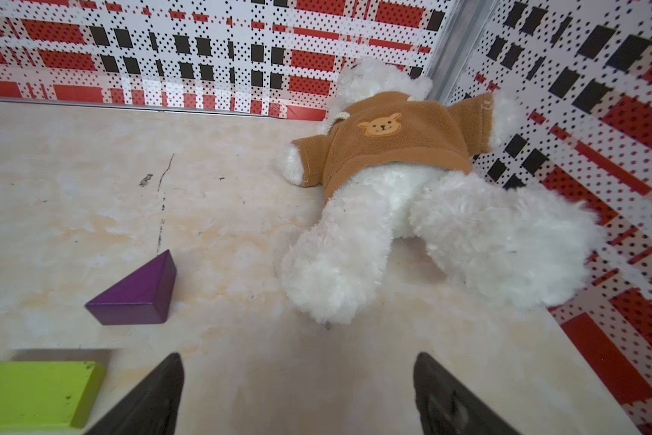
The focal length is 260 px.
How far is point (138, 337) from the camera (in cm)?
17.5
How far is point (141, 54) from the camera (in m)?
0.383
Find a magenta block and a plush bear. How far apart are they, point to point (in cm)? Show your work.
Magenta block: pixel (135, 302), depth ≈ 16.3 cm
Plush bear: pixel (511, 243), depth ≈ 14.3 cm
Gap across the image ≈ 22.5 cm
Depth gap = 16.3 - 14.3 = 2.0 cm
Distance = √(gap across the image² + depth gap²) = √(22.5² + 2.0²) = 22.6 cm
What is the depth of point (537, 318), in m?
0.223
